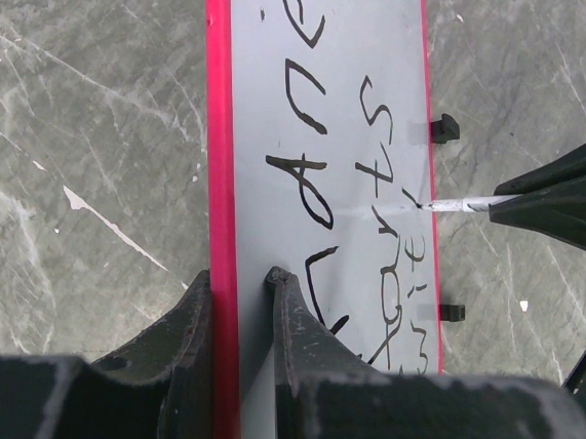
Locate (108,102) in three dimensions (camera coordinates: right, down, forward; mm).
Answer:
(-144, -92, 340)

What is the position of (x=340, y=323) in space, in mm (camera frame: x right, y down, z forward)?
(20, 44, 186)

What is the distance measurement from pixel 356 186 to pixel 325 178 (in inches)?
1.43

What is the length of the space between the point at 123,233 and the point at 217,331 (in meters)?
0.241

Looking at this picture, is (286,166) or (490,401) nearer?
(490,401)

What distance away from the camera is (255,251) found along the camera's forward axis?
0.133 meters

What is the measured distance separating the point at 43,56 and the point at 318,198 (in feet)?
0.924

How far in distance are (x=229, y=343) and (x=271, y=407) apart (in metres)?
0.029

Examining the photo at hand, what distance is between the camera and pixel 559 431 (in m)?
0.032

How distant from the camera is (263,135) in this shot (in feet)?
0.465

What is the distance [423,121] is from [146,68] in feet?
0.729

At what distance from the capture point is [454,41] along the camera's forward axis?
408 mm

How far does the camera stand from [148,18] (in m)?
0.353

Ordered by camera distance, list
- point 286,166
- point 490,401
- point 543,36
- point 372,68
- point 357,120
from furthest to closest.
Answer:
point 543,36
point 372,68
point 357,120
point 286,166
point 490,401

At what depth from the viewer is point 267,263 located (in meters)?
0.139

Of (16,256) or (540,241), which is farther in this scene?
(540,241)

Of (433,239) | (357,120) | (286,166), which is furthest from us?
(433,239)

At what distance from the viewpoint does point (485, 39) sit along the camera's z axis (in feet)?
1.361

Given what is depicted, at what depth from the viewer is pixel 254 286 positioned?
0.131 meters

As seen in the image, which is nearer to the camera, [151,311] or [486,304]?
[151,311]

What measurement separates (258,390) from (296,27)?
0.129m

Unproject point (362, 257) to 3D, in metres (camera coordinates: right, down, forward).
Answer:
(0.034, 0.019, 0.217)

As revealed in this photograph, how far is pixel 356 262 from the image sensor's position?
0.685ft
